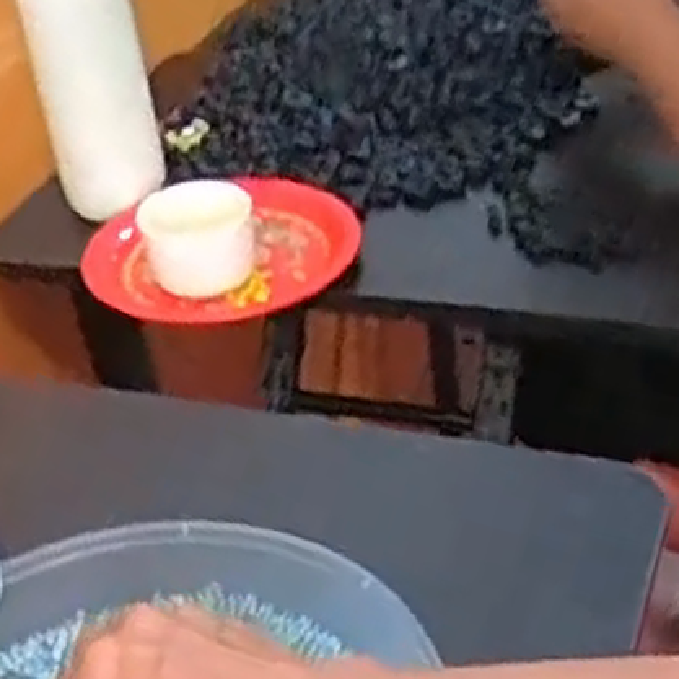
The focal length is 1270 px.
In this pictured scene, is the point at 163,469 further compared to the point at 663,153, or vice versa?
the point at 663,153

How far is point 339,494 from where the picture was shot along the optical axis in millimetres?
651

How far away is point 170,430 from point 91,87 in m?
0.27

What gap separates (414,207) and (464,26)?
24.2cm

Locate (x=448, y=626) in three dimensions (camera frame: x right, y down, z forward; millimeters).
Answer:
(58, 152, 659)

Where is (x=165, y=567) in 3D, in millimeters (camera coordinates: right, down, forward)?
(-75, 99, 549)

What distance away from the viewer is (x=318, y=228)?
832 millimetres

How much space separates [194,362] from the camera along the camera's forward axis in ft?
2.97

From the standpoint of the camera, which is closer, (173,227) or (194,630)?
(194,630)

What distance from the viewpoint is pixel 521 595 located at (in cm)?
64.4

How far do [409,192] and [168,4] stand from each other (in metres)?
0.58

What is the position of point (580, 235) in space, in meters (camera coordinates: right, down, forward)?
(0.154, -0.066, 0.804)

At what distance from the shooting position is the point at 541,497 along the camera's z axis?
0.62m

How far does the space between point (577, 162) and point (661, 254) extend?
122mm

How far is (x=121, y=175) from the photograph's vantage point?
2.861 feet

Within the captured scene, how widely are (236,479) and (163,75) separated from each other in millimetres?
505

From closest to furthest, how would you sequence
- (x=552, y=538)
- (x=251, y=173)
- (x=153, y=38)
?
(x=552, y=538), (x=251, y=173), (x=153, y=38)

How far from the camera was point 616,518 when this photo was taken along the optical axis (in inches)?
24.08

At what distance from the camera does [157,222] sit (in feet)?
2.50

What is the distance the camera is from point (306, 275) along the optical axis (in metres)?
0.78

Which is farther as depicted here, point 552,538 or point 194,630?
point 552,538

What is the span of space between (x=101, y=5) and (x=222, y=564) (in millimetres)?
398

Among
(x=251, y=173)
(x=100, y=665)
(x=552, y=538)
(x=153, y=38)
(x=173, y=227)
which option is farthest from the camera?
(x=153, y=38)
